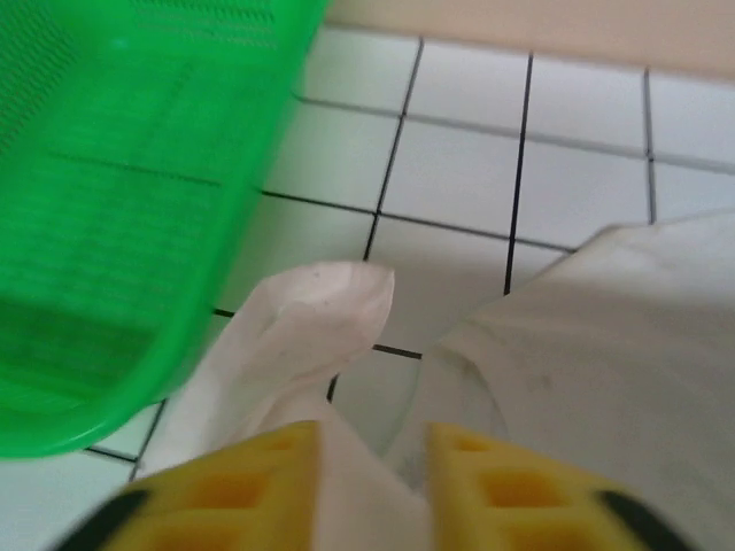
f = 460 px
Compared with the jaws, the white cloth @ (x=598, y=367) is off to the right.
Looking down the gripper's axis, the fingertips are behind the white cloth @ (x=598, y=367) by 0.162 meters.
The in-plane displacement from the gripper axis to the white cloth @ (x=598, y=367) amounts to 0.145 meters right and 0.105 meters down.
